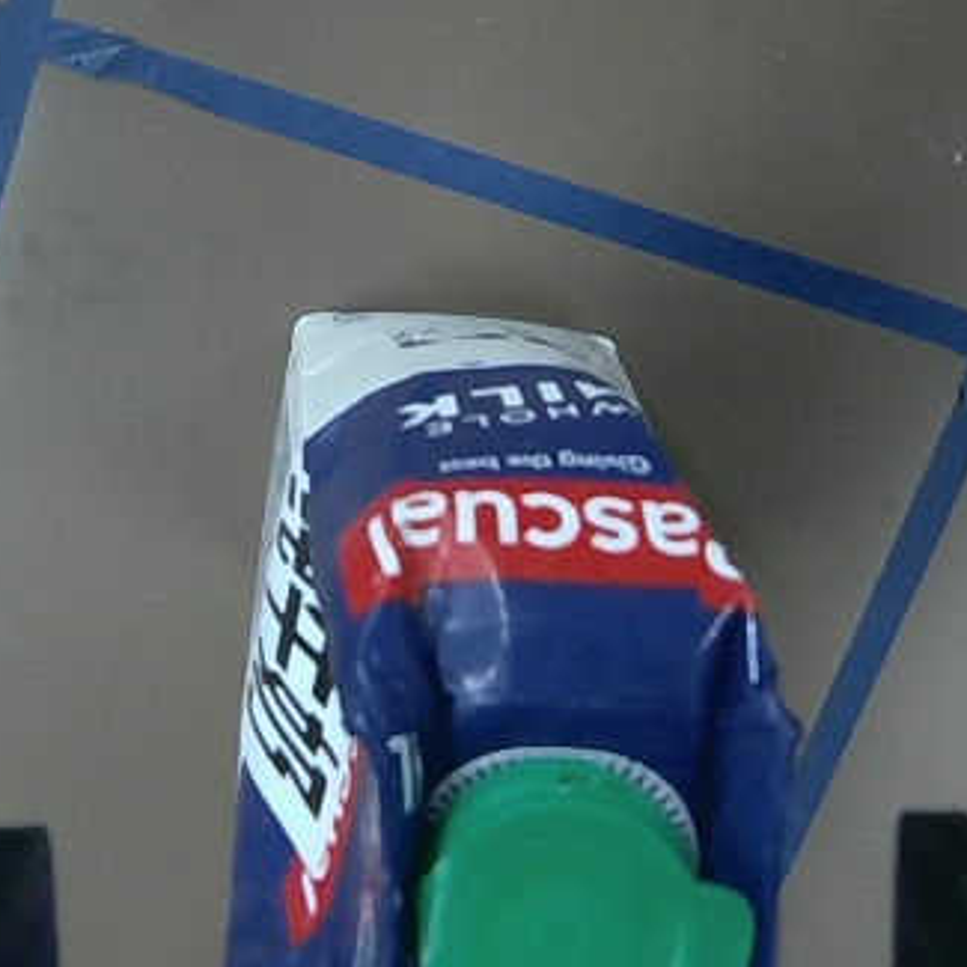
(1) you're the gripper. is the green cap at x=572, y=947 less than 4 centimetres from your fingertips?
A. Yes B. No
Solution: A.
